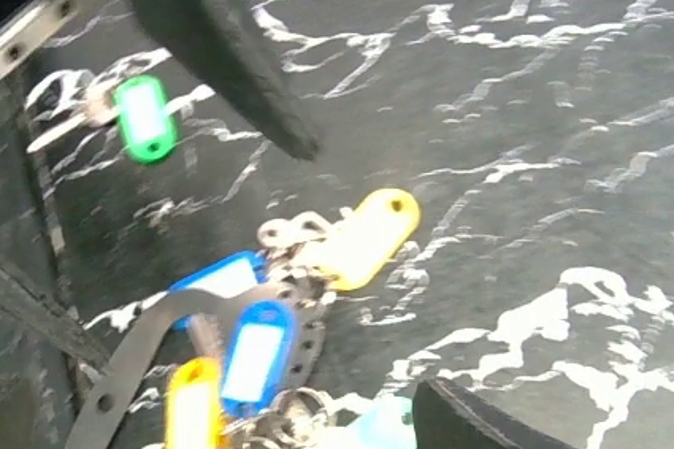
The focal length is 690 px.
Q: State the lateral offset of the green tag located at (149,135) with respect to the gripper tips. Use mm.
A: left: 40 mm
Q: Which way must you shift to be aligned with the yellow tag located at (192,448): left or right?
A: left
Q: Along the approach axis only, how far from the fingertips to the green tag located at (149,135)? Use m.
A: roughly 0.190 m
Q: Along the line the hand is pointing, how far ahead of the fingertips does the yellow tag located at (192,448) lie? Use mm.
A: roughly 46 mm
